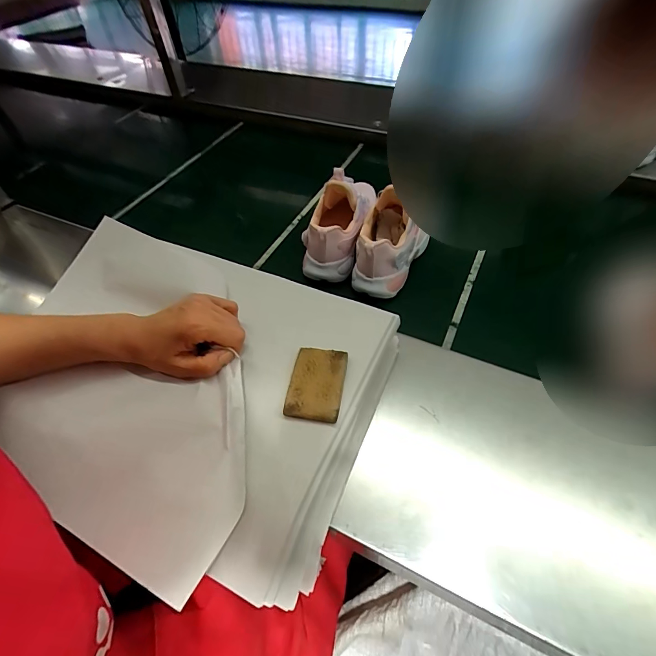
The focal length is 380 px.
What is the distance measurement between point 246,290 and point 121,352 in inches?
6.02

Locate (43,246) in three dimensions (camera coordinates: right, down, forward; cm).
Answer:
(-51.4, -14.8, 68.0)

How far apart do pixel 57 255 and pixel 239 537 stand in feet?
2.119

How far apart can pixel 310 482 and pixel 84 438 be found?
20.6 cm

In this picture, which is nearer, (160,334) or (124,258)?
(160,334)

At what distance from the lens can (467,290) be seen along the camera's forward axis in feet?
1.816

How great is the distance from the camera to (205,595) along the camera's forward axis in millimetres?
375

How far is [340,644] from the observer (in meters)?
0.465

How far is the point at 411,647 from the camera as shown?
0.480 m

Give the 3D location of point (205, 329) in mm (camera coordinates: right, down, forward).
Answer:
(-113, 1, 347)

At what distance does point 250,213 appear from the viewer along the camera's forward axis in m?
1.395

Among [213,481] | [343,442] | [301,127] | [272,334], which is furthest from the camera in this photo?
[301,127]

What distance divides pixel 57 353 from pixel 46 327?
2.8cm

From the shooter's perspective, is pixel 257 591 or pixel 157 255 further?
pixel 157 255

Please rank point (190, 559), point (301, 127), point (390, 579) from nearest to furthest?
point (190, 559)
point (390, 579)
point (301, 127)

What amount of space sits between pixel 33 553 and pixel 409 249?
1.592ft

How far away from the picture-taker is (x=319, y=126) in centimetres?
89.2

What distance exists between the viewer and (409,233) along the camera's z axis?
519 millimetres

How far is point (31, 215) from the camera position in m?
0.686

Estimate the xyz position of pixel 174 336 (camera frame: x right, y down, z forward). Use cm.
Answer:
(-14.1, 0.7, 34.5)

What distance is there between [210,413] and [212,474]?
0.060m

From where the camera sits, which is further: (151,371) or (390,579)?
(390,579)

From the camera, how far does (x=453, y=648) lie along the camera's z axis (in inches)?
17.91
